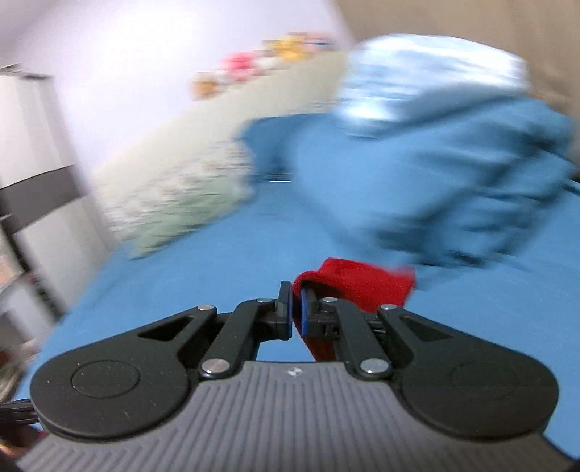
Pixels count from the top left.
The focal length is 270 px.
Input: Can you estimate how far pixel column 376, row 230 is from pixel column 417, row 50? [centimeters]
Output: 31.6
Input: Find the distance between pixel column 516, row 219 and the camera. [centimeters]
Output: 32.8
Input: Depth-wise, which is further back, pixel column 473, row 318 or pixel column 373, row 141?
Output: pixel column 373, row 141
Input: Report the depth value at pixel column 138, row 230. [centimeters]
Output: 115.9
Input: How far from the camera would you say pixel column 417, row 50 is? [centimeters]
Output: 34.5
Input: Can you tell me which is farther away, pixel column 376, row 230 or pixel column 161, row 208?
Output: pixel column 161, row 208
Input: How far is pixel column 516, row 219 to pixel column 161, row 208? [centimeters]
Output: 154.2
